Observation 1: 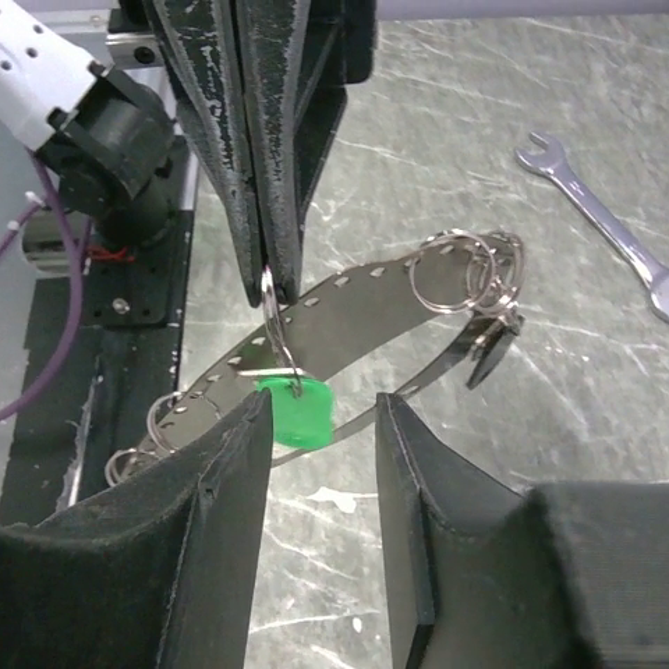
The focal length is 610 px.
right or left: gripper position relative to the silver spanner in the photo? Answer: left
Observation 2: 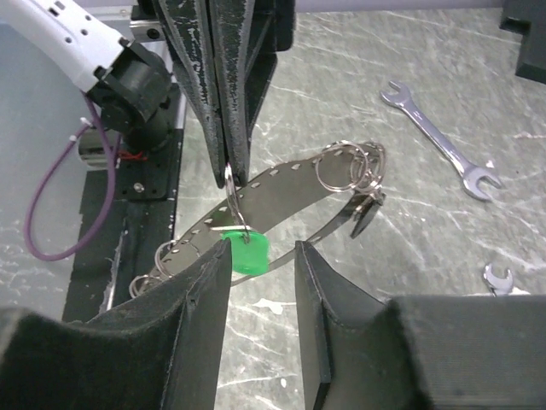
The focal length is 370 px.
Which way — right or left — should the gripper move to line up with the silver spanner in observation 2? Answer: right
